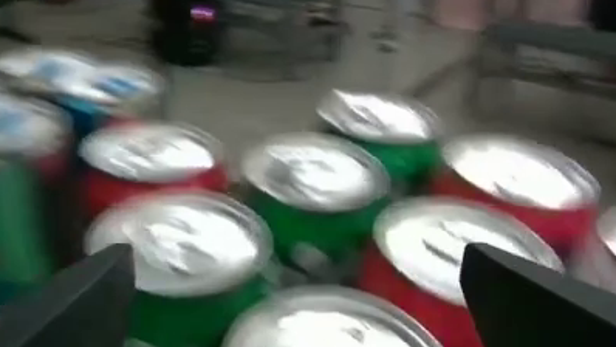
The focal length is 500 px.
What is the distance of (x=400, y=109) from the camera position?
0.26 m

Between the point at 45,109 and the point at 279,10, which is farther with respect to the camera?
the point at 279,10

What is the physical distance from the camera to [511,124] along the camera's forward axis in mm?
2797

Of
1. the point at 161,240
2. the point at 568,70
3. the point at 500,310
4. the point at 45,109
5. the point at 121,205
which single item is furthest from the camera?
the point at 568,70

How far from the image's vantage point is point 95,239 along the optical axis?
6.32 inches

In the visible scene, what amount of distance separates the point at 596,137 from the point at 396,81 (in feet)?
3.82

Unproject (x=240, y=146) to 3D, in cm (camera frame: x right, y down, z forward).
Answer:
(-32.4, -12.8, 237.5)

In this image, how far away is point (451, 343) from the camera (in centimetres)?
14.8

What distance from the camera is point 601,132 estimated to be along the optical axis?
8.999ft

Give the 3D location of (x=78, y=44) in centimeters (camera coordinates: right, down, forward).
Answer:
(-163.4, -92.0, 344.8)

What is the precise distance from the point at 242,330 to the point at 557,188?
5.59 inches

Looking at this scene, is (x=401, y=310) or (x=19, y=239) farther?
(x=19, y=239)

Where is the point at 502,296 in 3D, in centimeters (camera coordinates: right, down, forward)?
(3.6, 2.3, 9.8)

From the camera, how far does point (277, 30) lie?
10.728 feet

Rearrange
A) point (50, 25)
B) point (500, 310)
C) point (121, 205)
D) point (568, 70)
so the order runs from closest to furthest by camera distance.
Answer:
1. point (500, 310)
2. point (121, 205)
3. point (568, 70)
4. point (50, 25)

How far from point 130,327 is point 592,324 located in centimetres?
11.7

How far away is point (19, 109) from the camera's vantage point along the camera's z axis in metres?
0.22

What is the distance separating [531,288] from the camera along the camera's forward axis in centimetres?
8.9

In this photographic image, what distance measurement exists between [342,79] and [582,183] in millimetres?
3104

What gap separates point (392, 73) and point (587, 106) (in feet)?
3.78

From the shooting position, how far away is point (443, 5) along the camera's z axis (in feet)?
12.58

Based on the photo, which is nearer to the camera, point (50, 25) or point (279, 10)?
point (279, 10)

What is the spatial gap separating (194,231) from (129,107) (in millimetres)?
110
